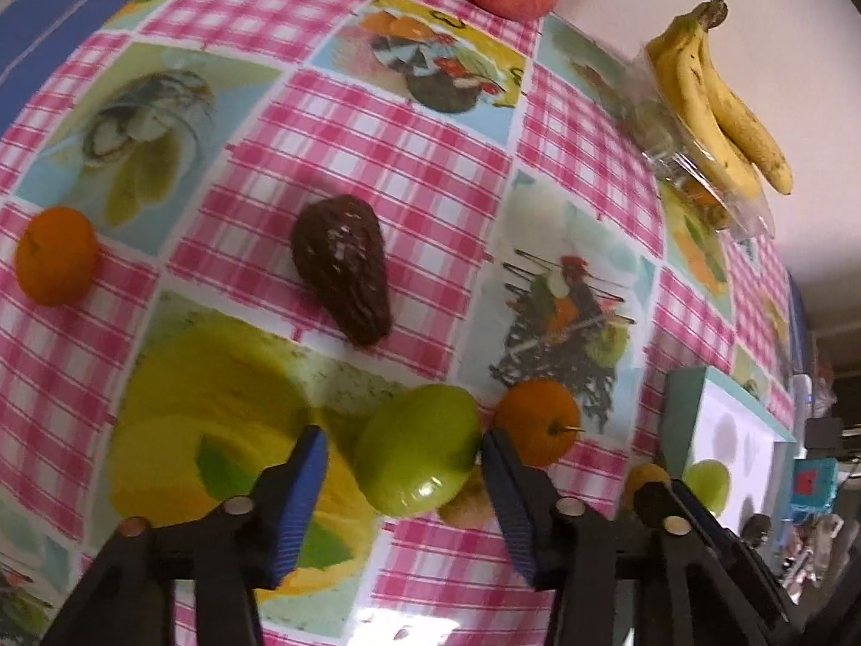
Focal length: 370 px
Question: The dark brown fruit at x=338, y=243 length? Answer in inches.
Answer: 1.9

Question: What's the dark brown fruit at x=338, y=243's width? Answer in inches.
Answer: 1.1

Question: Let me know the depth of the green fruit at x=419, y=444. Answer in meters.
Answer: 0.109

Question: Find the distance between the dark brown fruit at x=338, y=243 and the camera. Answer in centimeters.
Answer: 11.7

